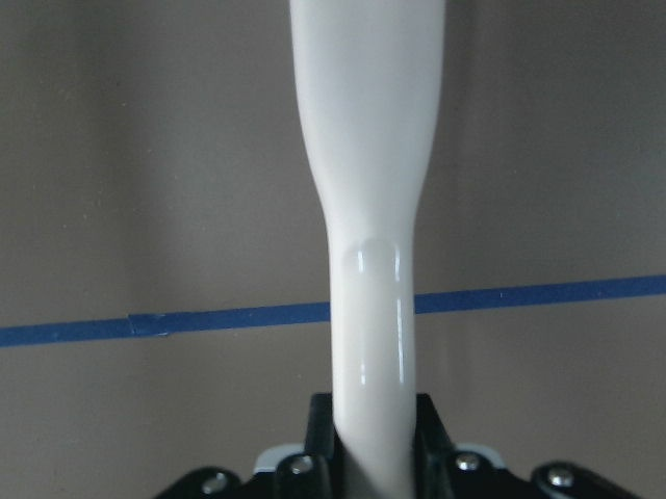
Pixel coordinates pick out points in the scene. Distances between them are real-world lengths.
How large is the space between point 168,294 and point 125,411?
0.066 metres

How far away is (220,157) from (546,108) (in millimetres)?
141

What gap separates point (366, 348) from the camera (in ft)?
0.405

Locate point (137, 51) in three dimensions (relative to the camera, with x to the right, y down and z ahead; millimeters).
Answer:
(-81, -78, 192)

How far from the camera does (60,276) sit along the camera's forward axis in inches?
8.49

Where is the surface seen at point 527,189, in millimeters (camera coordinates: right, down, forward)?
(83, -25, 214)

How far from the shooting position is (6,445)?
0.778 ft

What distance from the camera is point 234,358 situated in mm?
229

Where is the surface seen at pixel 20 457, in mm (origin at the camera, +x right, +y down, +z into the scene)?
(-160, 106, 239)

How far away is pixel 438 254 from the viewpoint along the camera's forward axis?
8.65 inches

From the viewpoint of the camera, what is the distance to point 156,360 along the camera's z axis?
22.8 centimetres

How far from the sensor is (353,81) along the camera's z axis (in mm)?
114

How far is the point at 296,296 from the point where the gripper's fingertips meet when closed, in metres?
0.079

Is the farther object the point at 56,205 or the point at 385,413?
the point at 56,205

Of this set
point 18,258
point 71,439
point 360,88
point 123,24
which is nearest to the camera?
point 360,88

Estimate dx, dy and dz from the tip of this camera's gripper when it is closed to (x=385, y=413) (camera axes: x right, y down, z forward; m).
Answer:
(0.001, -0.017, -0.035)

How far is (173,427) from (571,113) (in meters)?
0.236

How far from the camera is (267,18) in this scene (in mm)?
189

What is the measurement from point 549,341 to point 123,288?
20.3 cm

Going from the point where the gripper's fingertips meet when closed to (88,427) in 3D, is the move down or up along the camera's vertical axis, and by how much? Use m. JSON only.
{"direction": "down", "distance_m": 0.029}

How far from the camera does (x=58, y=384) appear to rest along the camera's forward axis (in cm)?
22.9

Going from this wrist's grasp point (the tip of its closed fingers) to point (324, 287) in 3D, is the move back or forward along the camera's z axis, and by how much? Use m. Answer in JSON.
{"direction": "forward", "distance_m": 0.062}

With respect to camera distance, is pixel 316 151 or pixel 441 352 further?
pixel 441 352

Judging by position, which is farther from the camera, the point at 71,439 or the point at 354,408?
the point at 71,439

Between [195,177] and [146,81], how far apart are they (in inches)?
1.67

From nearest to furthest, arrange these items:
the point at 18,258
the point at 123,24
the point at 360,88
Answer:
the point at 360,88 → the point at 123,24 → the point at 18,258

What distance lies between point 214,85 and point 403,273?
0.401 feet
